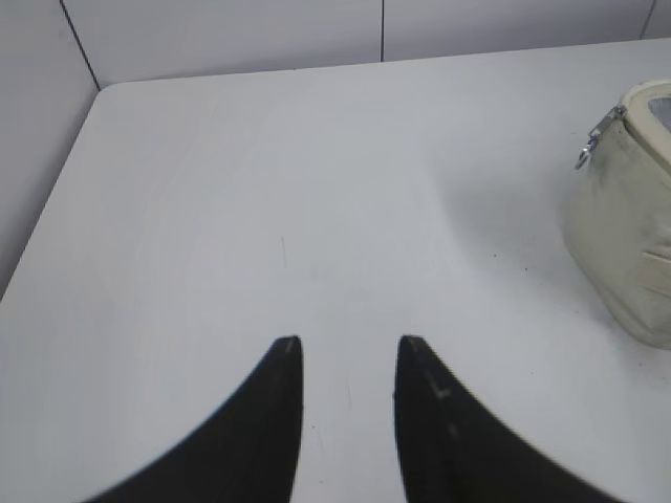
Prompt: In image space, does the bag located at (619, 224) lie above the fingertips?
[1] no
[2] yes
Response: [2]

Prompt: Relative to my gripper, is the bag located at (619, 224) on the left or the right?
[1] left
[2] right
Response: [2]

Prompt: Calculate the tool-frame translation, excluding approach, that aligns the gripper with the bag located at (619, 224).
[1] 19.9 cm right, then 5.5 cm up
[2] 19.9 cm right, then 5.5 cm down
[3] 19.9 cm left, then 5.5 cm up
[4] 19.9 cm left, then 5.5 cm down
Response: [2]

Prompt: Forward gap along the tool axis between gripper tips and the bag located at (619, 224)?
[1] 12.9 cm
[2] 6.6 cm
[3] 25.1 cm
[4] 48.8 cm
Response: [3]

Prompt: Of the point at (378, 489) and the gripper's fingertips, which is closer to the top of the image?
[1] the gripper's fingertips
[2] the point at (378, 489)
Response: [1]

